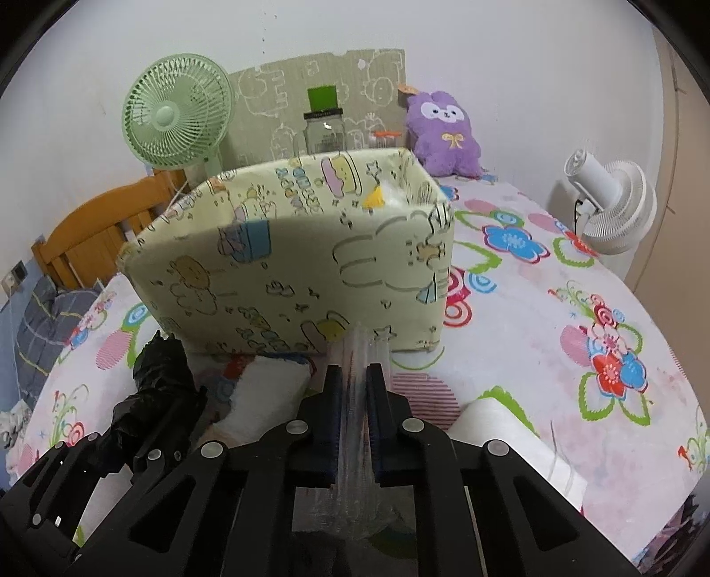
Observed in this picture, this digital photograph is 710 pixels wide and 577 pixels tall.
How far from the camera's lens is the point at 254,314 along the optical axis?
0.148 meters

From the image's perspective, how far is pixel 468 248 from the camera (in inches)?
10.09

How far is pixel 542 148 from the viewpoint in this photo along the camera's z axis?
20.32 inches

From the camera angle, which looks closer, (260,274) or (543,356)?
(260,274)

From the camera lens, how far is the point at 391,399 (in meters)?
0.094

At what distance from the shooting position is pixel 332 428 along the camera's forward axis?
7.9 cm

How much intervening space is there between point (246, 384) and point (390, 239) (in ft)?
0.355

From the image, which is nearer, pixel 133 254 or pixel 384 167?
pixel 133 254

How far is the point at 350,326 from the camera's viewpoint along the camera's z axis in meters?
0.150

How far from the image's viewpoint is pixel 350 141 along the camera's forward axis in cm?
53.5

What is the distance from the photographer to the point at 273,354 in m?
0.174

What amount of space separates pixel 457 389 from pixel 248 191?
24.7cm

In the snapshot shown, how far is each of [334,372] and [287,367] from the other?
0.168ft

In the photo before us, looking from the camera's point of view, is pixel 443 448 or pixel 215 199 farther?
pixel 215 199

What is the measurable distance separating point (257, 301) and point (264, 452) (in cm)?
9.1

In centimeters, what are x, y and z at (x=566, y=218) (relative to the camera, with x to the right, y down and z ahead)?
(69.0, -27.6, 65.0)

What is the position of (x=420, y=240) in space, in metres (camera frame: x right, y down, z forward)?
(0.029, -0.027, 0.114)
